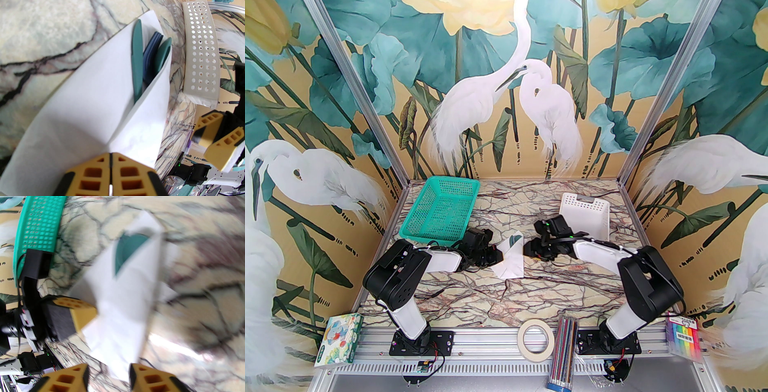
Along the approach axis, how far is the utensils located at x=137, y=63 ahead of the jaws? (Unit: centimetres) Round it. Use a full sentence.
The remaining forward travel before the fingers are even with the utensils located at x=137, y=63 is 4 cm.
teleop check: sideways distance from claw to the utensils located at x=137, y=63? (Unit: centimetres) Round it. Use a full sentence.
Taken left-right from the claw, the utensils located at x=137, y=63 are located 3 cm right.
